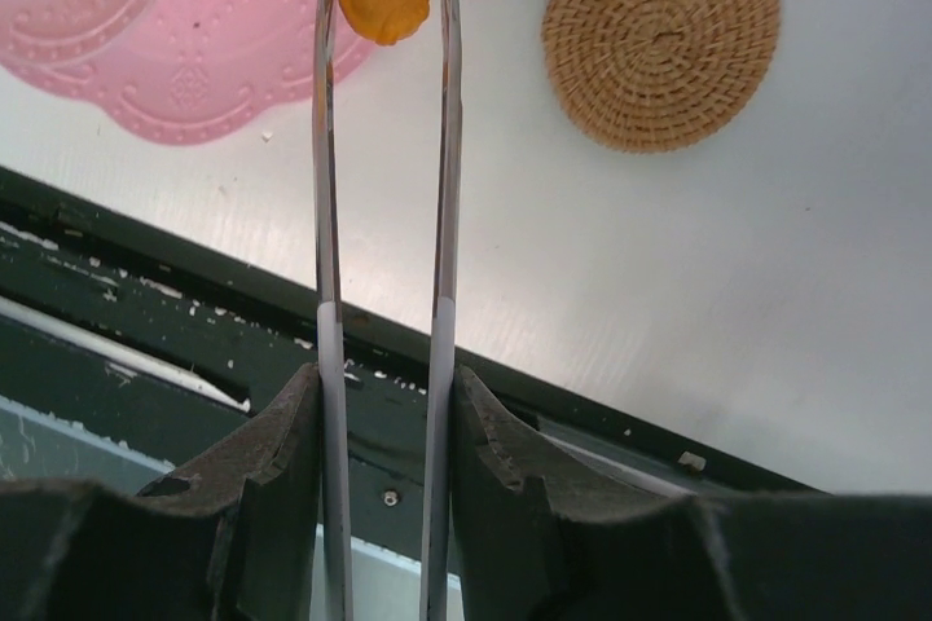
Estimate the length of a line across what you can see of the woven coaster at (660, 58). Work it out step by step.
Real span ≈ 9.4 cm
Edge pixels: (549, 76), (764, 76)
Span in pixels = 764 - 549 = 215 px
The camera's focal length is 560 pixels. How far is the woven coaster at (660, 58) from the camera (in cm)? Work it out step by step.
Depth = focal length · real span / span in pixels = 560 · 9.4 / 215 = 24.5 cm
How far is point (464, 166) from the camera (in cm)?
28.1
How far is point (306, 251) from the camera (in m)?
0.309
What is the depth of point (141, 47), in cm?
27.9
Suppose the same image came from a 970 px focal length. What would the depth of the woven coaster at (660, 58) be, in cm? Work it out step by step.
Depth = focal length · real span / span in pixels = 970 · 9.4 / 215 = 42.4 cm
